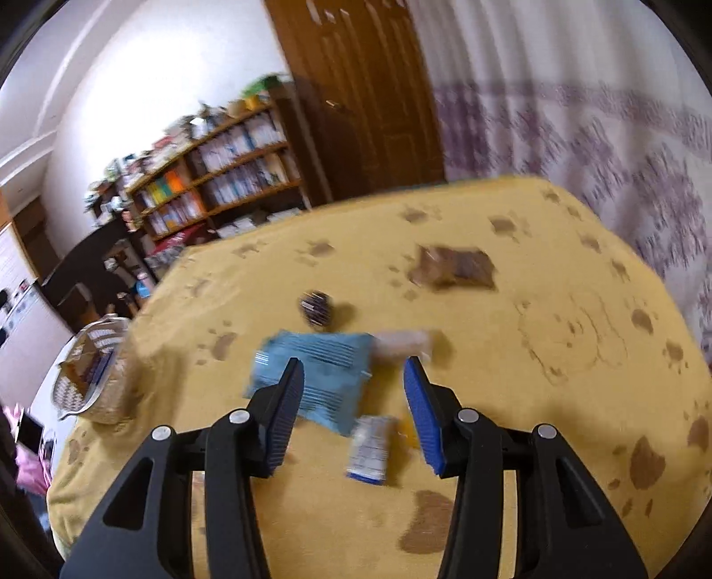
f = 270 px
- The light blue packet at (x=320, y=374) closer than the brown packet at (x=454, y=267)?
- Yes.
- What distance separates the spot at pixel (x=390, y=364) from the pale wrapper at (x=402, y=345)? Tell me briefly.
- ~2.2cm
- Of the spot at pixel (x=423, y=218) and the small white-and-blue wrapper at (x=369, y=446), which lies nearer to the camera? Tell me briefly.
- Should be the small white-and-blue wrapper at (x=369, y=446).
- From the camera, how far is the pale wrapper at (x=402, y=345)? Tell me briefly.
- It's roughly 20.9cm from the lens.
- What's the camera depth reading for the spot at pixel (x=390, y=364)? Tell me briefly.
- It's roughly 21.9cm from the lens.
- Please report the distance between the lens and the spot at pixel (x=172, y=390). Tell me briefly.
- About 25.7cm.
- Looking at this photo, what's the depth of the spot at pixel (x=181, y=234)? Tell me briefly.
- About 174.9cm from the camera.
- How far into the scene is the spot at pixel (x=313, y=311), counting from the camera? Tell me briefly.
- 26.1cm or so.
